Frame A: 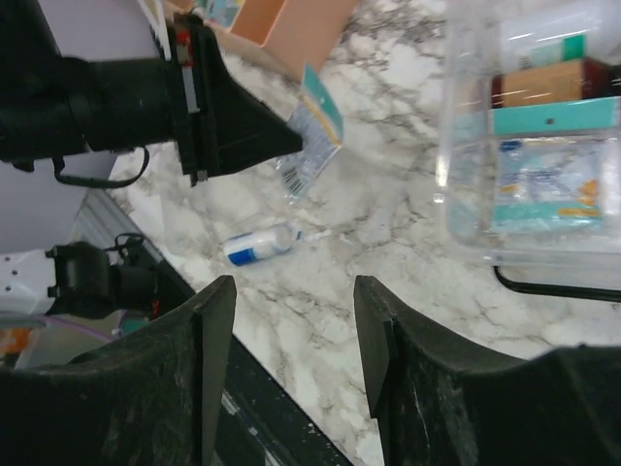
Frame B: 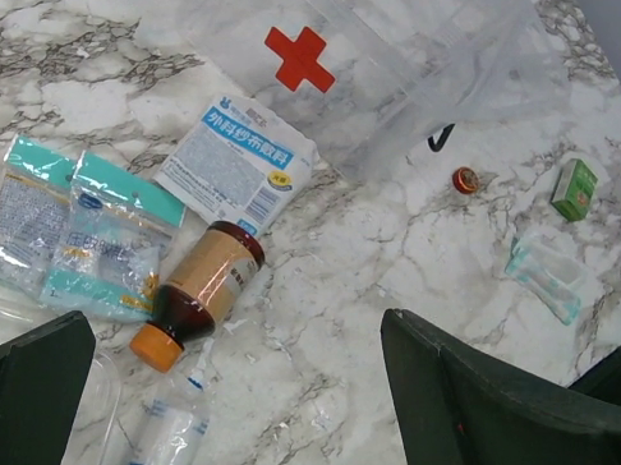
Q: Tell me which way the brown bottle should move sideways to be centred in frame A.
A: left
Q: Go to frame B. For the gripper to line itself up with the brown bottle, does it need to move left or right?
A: left
